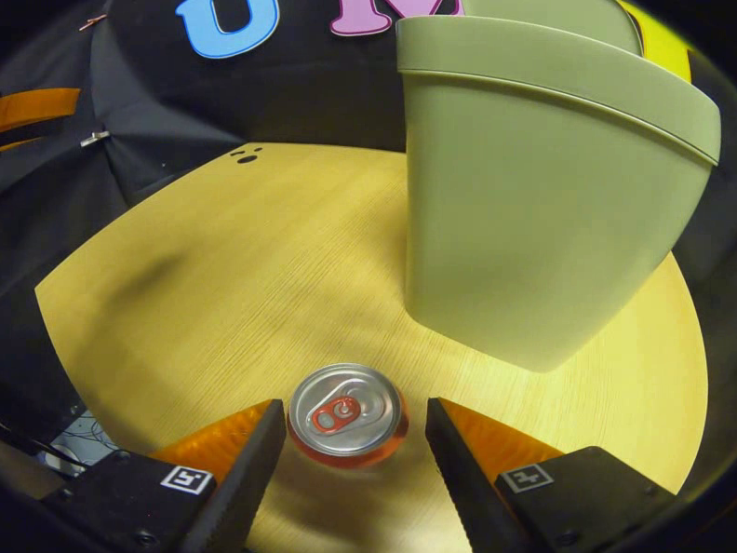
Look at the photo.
(1) I wonder if the surface at (542, 122) is further away from the camera than the surface at (601, 252).
Solution: No
(2) I wonder if the surface at (466, 314) is further away from the camera than the surface at (481, 185).
Solution: Yes
(3) I wonder if the surface at (218, 268) is further away from the camera than the surface at (219, 216).
Solution: No
